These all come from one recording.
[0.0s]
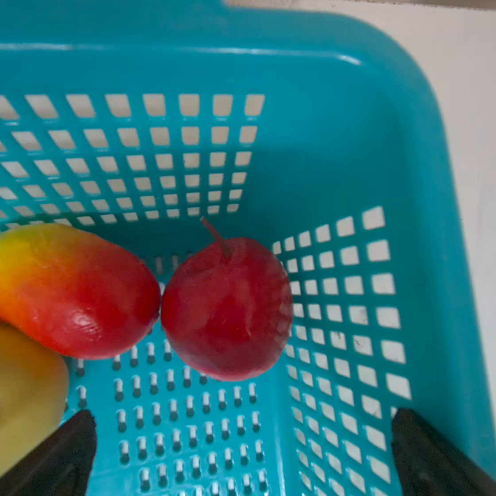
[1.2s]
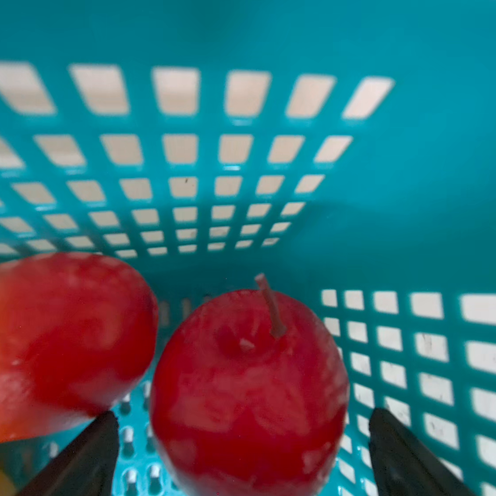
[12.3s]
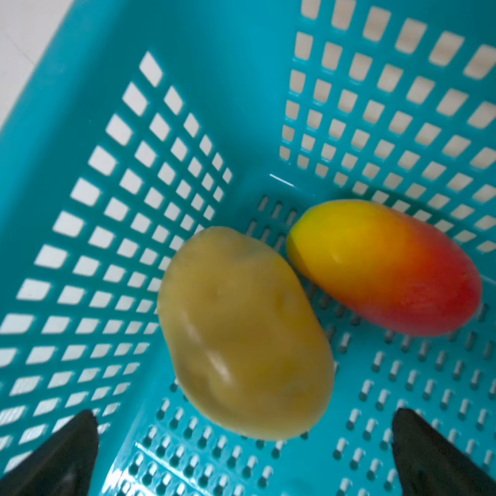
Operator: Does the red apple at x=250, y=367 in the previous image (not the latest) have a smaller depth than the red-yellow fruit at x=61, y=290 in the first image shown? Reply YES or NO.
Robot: YES
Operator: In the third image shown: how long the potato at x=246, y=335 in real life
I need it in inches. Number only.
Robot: 4
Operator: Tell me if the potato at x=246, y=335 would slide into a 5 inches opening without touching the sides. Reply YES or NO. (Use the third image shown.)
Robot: YES
